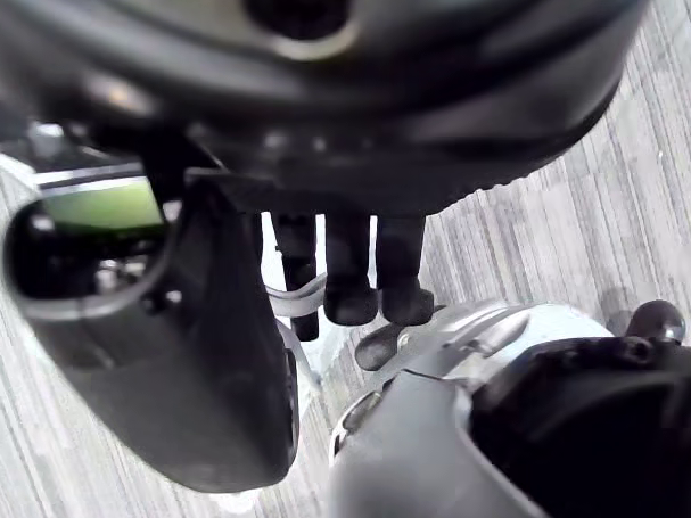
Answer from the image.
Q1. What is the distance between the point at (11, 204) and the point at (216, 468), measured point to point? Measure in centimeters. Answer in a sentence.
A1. The 3D distance between the point at (11, 204) and the point at (216, 468) comes to 99.2 centimeters.

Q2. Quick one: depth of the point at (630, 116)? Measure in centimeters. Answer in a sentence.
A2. Along the camera's viewing axis, the point at (630, 116) is 60.2 centimeters out.

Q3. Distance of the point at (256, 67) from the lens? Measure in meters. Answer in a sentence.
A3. Seen from the camera, the point at (256, 67) lies at a depth of 0.046 meters.

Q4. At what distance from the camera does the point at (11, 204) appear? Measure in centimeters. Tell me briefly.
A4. The depth of the point at (11, 204) is 76.6 centimeters.

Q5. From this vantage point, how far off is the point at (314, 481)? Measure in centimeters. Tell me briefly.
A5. The point at (314, 481) sits 64.9 centimeters from the camera.

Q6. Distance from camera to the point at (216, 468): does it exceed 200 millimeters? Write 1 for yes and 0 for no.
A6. 0

